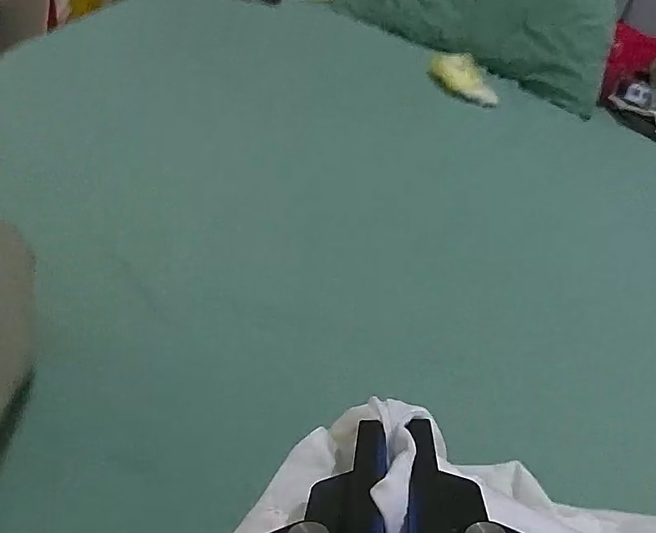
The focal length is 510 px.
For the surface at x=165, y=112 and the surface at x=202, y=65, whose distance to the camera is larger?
The surface at x=202, y=65

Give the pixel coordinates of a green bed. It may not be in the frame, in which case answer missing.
x=357, y=220

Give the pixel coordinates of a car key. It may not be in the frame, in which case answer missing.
missing

